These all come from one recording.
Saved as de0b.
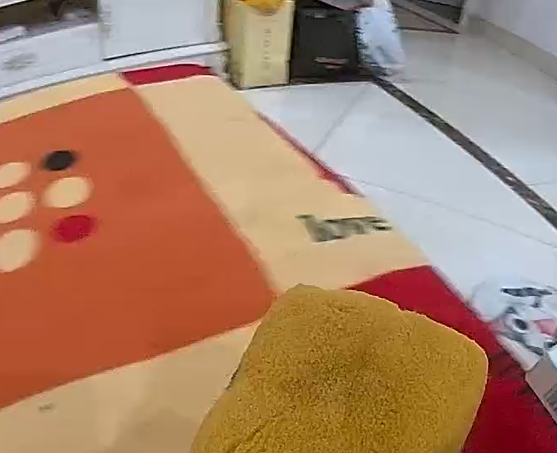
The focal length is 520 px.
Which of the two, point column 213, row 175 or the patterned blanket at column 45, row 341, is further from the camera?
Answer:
point column 213, row 175
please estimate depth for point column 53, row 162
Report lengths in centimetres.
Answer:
roughly 36.9 centimetres
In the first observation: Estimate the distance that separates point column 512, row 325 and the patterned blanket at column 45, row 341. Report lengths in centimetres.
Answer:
roughly 69.1 centimetres
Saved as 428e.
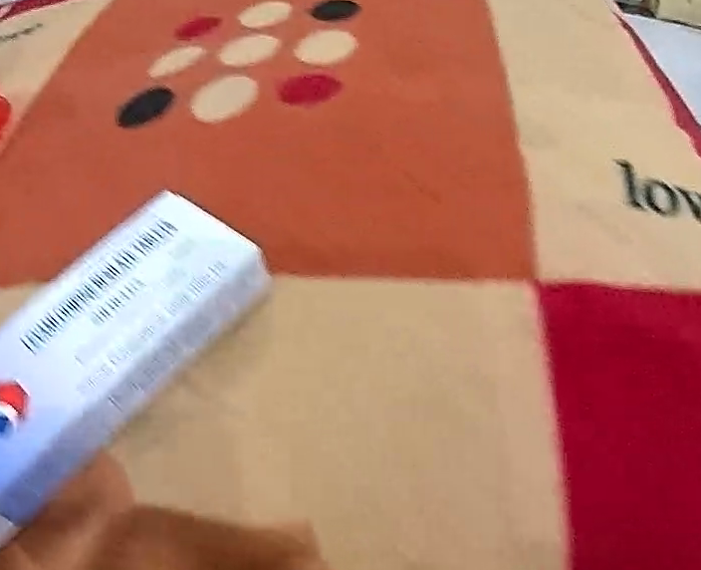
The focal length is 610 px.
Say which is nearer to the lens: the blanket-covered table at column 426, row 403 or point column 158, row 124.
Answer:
the blanket-covered table at column 426, row 403
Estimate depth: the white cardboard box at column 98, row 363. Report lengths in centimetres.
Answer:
roughly 16.2 centimetres
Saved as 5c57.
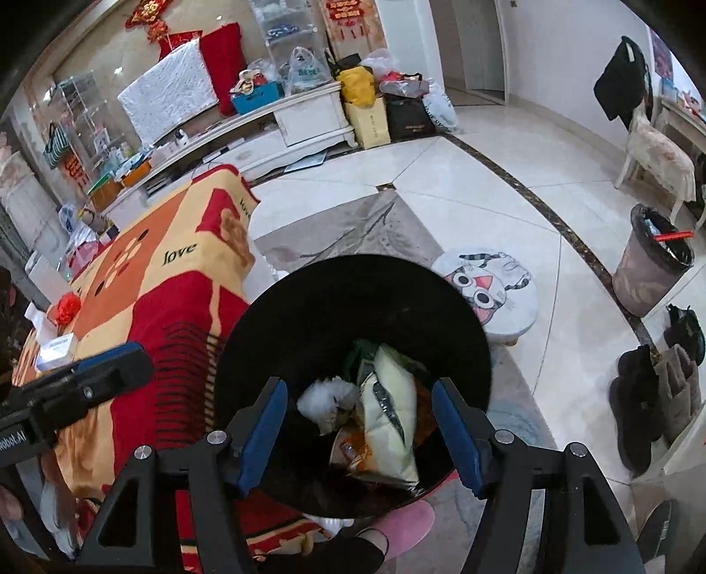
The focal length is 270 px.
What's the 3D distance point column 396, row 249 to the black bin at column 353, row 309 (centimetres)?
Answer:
roughly 68.4 centimetres
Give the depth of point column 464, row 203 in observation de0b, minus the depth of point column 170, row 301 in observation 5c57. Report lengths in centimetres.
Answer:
108.3 centimetres
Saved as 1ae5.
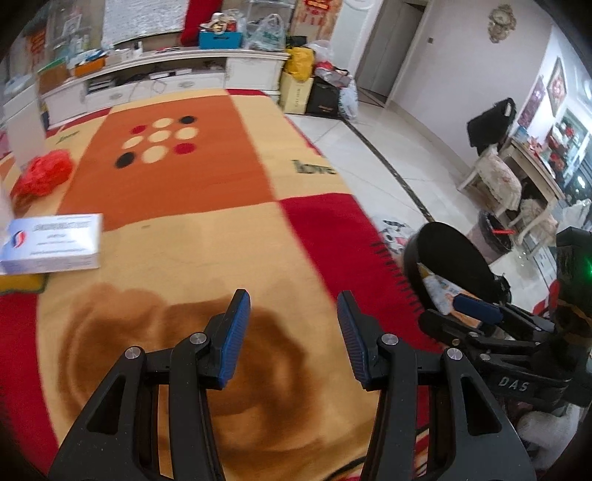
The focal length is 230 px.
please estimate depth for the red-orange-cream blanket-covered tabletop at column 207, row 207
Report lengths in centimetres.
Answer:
roughly 19.9 centimetres
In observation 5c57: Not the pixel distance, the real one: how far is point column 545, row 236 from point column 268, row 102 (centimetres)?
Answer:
roughly 160.8 centimetres
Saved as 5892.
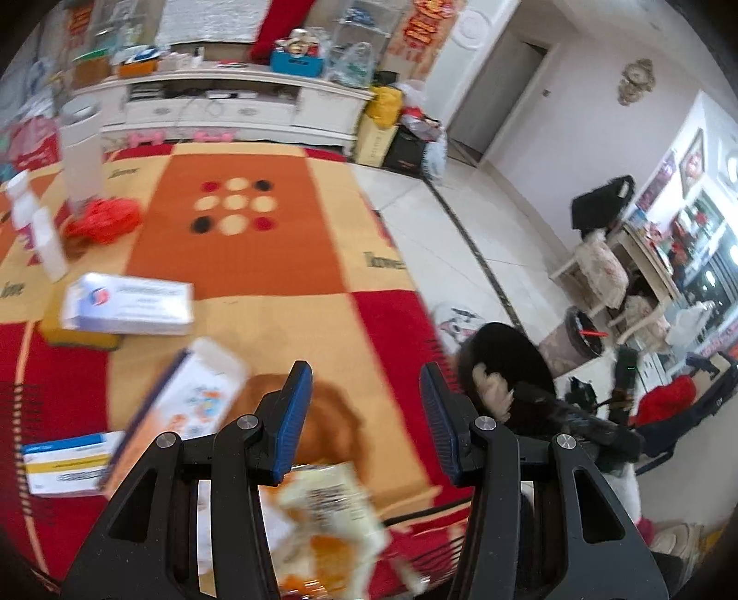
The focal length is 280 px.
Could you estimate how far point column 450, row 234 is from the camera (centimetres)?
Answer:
roughly 156.2 centimetres
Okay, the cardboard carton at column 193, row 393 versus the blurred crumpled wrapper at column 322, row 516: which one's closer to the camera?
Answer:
the blurred crumpled wrapper
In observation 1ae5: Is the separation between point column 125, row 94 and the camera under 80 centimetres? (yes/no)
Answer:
no
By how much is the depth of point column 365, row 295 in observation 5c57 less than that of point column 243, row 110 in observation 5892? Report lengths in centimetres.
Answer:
98.8 centimetres
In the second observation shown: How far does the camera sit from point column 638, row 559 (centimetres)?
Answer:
roughly 13.5 centimetres
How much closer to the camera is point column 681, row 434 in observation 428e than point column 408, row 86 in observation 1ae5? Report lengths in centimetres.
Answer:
213.9 centimetres
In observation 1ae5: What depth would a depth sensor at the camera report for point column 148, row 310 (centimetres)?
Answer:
roughly 13.3 centimetres
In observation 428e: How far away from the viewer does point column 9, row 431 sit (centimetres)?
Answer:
roughly 14.7 centimetres
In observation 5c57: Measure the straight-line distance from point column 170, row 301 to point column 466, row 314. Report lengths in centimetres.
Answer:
roughly 27.6 centimetres
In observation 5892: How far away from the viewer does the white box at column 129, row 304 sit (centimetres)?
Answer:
roughly 17.6 centimetres
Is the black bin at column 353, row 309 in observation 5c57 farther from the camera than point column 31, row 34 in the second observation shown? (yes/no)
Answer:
no
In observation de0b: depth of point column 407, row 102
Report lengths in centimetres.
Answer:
roughly 186.0 centimetres
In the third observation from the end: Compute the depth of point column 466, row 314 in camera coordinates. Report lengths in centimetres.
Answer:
roughly 18.6 centimetres
